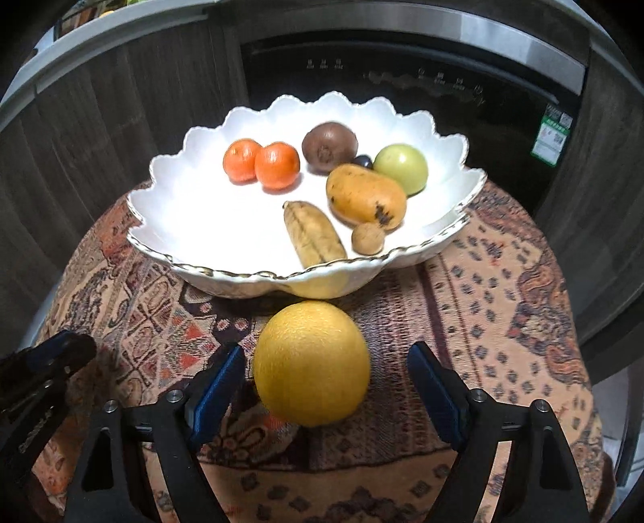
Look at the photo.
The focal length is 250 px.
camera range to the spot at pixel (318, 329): 10 cm
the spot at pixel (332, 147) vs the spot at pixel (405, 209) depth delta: 4 cm
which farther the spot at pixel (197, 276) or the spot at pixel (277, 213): the spot at pixel (277, 213)
